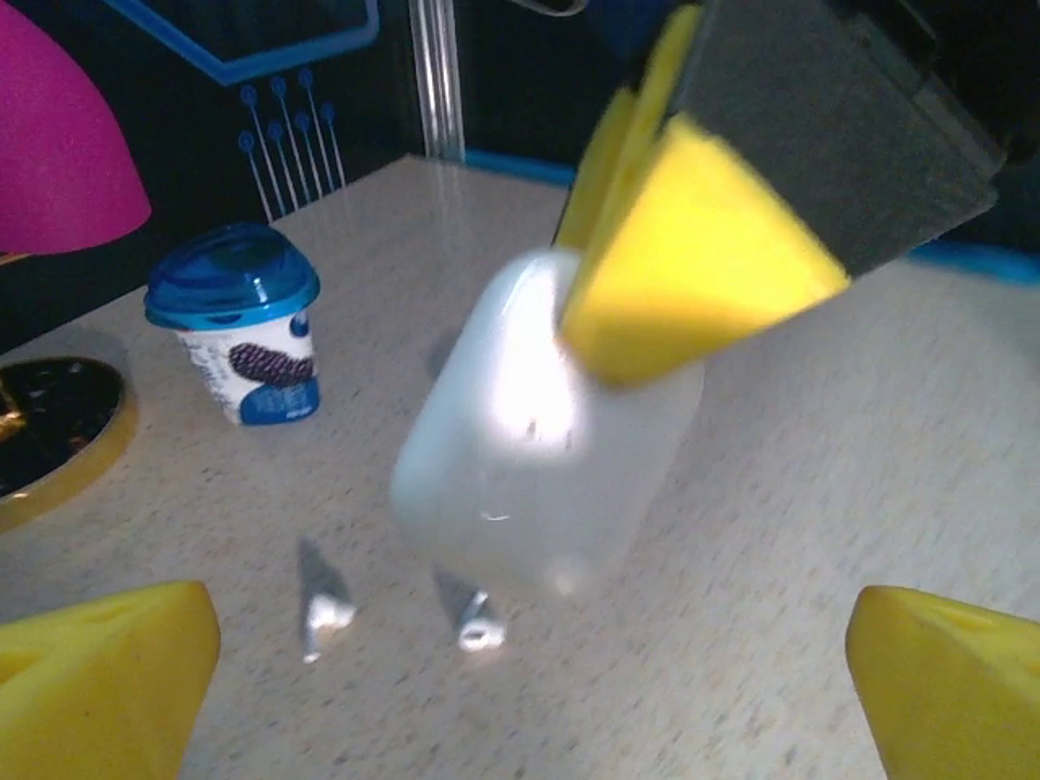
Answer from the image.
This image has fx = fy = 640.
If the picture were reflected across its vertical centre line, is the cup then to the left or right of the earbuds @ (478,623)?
right

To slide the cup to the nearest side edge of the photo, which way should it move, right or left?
left

